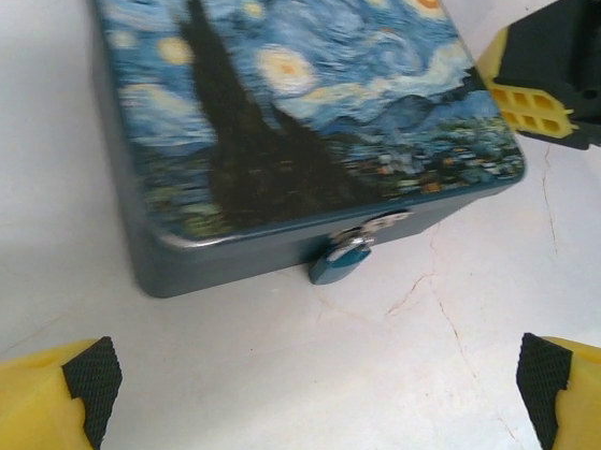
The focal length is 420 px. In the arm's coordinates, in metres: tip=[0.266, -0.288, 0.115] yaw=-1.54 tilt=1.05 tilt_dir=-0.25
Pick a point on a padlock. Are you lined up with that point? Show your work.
Padlock: at (341, 256)
Spot straight below the gripper: (213, 393)
Error right in the picture ~ 0.045 m
Error up in the picture ~ 0.057 m
Picture right, in the arm's axes = (cos(yaw), sin(yaw)) = (cos(-1.54), sin(-1.54)) = (0.031, -1.000)
Picture up, in the arm's axes = (-sin(yaw), cos(yaw)) = (1.000, 0.031)
Move = error right * picture right + error up * picture up = 0.045 * (0.031, -1.000) + 0.057 * (1.000, 0.031) = (0.058, -0.043) m
New position = tip + move = (0.266, -0.288) + (0.058, -0.043) = (0.324, -0.331) m
Length of the move = sqrt(0.058**2 + (-0.043)**2) = 0.072 m
Lined up (within 0.02 m)? 0.072 >= 0.02, so no
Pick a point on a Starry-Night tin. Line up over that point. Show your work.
Starry-Night tin: at (287, 106)
Spot straight below the gripper: (213, 393)
Error right in the picture ~ -0.001 m
Error up in the picture ~ 0.088 m
Picture right, in the arm's axes = (cos(yaw), sin(yaw)) = (cos(-1.54), sin(-1.54)) = (0.031, -1.000)
Picture up, in the arm's axes = (-sin(yaw), cos(yaw)) = (1.000, 0.031)
Move = error right * picture right + error up * picture up = -0.001 * (0.031, -1.000) + 0.088 * (1.000, 0.031) = (0.088, 0.004) m
New position = tip + move = (0.266, -0.288) + (0.088, 0.004) = (0.354, -0.284) m
Length of the move = sqrt(0.088**2 + 0.004**2) = 0.088 m
Lined up before moving (within 0.02 m)? 0.088 >= 0.02, so no
